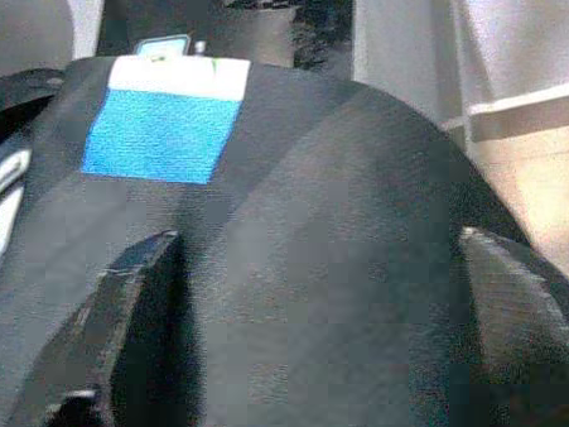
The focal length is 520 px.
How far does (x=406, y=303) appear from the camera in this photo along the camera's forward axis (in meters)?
0.104

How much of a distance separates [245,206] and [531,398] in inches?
2.54

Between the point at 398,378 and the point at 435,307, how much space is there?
0.055 ft

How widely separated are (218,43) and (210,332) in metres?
0.092

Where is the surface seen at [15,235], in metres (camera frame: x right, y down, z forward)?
(-0.073, 0.006, 0.134)

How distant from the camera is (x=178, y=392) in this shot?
0.099m

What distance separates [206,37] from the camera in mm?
157

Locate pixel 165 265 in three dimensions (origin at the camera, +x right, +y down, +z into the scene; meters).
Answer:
(-0.024, 0.011, 0.104)

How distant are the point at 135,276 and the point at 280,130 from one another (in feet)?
0.164

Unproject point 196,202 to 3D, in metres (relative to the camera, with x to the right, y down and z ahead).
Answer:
(-0.021, -0.003, 0.119)

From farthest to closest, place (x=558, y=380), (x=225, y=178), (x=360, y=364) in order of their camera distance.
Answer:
(x=225, y=178) → (x=360, y=364) → (x=558, y=380)

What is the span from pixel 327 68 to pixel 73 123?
0.072m

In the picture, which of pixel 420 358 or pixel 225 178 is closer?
pixel 420 358

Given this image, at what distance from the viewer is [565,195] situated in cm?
81.3

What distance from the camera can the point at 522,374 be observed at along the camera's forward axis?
8.8cm

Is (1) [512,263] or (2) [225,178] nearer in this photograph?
(1) [512,263]

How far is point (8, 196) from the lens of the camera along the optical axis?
0.375 metres

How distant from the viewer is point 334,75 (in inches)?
5.60

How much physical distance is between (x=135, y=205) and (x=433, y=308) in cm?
7.1

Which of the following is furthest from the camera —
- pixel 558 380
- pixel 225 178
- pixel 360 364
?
pixel 225 178

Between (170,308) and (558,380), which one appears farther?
(170,308)

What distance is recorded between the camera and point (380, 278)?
10.6cm

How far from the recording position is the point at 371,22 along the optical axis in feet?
0.480
